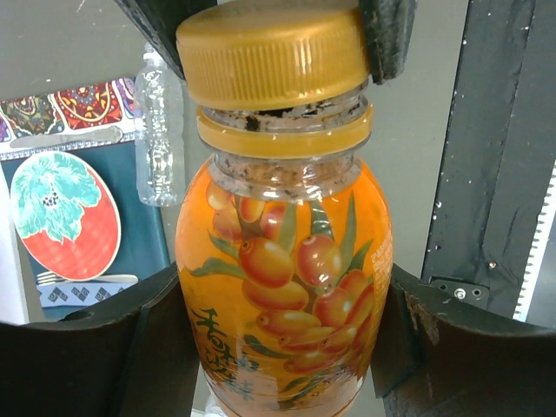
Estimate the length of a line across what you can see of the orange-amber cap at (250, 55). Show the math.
Actual span ≈ 3.5 cm
Edges: (180, 55), (366, 55)
Apparent span = 366 - 180 = 186 px
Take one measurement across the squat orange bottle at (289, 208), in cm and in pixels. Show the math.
Actual span ≈ 5.1 cm
Edges: (182, 208), (387, 208)
Apparent span = 387 - 182 = 205 px
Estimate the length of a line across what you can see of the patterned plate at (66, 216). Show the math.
Actual span ≈ 21.9 cm
Edges: (33, 155), (97, 276)
Apparent span = √((97 - 33)² + (276 - 155)²) = 137 px
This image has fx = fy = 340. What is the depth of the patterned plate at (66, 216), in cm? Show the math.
Depth = focal length · actual span / apparent span = 340 · 21.9 / 137 = 54.4 cm
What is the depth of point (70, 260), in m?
0.578
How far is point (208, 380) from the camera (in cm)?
10.7
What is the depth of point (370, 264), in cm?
7.8
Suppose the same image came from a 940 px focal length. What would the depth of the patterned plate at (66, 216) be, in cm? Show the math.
Depth = focal length · actual span / apparent span = 940 · 21.9 / 137 = 150.3 cm
